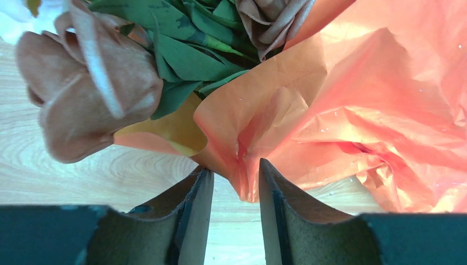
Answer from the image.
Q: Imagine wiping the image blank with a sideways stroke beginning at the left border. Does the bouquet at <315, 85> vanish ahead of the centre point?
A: no
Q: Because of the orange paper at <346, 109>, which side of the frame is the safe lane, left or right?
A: left
